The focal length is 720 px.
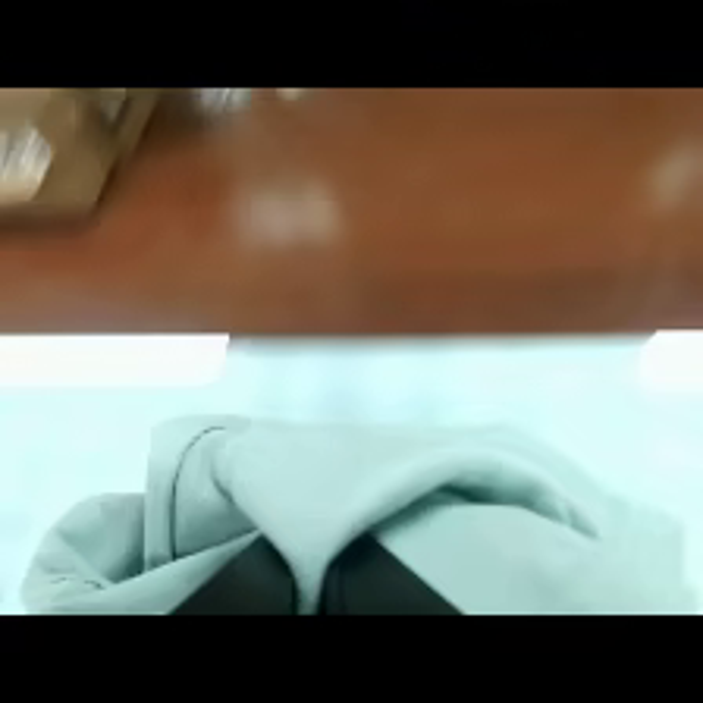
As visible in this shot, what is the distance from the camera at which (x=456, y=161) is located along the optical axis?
69.1 cm

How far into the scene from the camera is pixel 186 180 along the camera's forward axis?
2.551ft

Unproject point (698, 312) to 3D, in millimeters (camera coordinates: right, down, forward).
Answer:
(302, -61, 554)

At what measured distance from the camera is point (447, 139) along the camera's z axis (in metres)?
0.708

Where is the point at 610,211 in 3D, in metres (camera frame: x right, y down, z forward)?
(0.263, -0.155, 0.621)

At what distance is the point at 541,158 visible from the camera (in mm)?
667

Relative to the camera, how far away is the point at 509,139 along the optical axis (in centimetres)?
68.7

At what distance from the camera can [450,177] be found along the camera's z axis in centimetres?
68.5

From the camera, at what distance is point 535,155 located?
0.670 meters

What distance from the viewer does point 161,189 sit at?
78.1cm

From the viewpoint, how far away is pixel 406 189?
69.1cm
